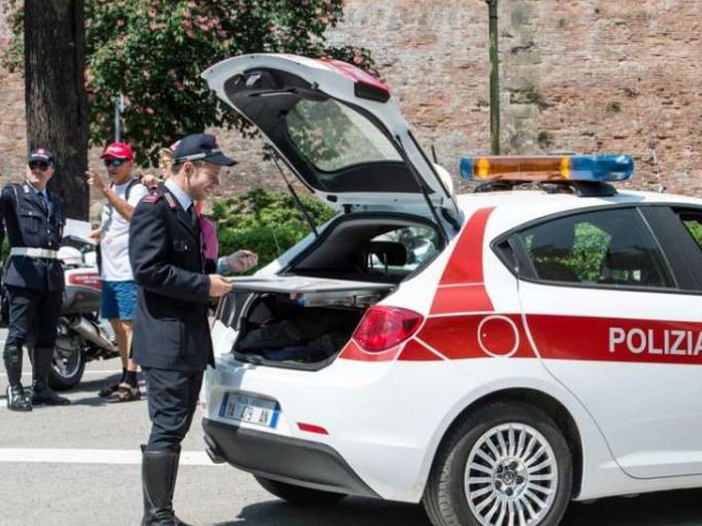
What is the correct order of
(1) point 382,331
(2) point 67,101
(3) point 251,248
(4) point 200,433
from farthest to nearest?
(3) point 251,248
(2) point 67,101
(4) point 200,433
(1) point 382,331

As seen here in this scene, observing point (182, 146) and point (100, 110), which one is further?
point (100, 110)

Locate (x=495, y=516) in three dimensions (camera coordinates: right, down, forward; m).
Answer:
(0.62, 1.08, 6.05)

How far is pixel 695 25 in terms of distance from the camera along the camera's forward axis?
33258 mm

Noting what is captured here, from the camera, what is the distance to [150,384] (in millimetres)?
6258

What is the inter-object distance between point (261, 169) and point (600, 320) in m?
27.3

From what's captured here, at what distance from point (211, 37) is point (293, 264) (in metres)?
16.9

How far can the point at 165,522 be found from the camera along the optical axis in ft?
20.5

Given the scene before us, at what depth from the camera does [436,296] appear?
235 inches

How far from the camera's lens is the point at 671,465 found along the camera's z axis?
6.35 meters

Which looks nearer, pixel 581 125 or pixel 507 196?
pixel 507 196

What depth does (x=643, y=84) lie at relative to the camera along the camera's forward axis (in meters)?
33.2

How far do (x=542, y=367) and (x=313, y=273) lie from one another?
4.82 ft

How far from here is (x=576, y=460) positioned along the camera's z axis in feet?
20.4

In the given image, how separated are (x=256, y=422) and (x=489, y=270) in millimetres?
1223

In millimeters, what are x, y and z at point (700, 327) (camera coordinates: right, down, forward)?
(1567, 288, 6369)

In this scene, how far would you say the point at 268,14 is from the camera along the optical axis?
2385 centimetres

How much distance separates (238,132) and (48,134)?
17.8 metres

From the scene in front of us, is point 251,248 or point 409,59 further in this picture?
point 409,59

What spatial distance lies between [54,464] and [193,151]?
2852 mm

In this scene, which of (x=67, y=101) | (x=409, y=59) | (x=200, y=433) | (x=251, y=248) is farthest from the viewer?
(x=409, y=59)

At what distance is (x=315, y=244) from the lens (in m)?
7.07

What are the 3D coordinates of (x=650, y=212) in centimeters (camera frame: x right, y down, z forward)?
(140, -24, 663)
